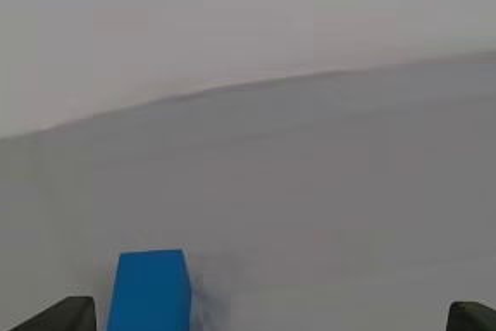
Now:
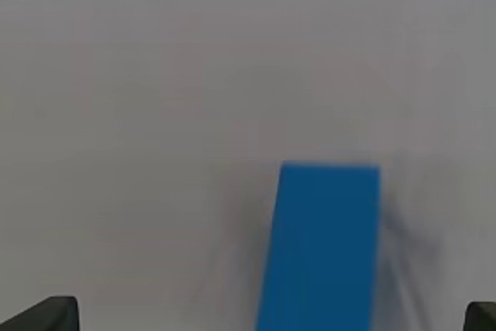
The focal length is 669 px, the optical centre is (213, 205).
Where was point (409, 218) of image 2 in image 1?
[209, 288]
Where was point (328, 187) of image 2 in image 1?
[148, 264]
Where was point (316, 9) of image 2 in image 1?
[145, 169]
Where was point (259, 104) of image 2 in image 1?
[107, 230]
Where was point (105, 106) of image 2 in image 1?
out of view
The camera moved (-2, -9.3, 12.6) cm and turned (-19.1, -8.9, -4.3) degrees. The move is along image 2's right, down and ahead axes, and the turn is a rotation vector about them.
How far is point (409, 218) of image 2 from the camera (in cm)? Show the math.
In image 1: (209, 288)
Lens distortion: small
Without the rotation = (209, 288) rotated by (19.1, 8.9, 4.3) degrees = (317, 65)
Disparity in y = 65 − 218 = -153 px
Pixels from centre = 65 − 205 = -140 px
Depth = (focal length × move down − pixels from centre × move ahead) / disparity = (669 × (-9.3) − (-140) × 12.6) / (-153) = (-6221.7 − (-1764)) / (-153) = -4457.7 / (-153) = 29.1 cm
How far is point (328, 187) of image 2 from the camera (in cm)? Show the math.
In image 1: (148, 264)
Lens distortion: small
Without the rotation = (148, 264) rotated by (19.1, 8.9, 4.3) degrees = (257, 36)
Disparity in y = 36 − 187 = -151 px
Pixels from centre = 36 − 205 = -169 px
Depth = (focal length × move down − pixels from centre × move ahead) / disparity = (669 × (-9.3) − (-169) × 12.6) / (-151) = (-6221.7 − (-2129.4)) / (-151) = -4092.3 / (-151) = 27.1 cm
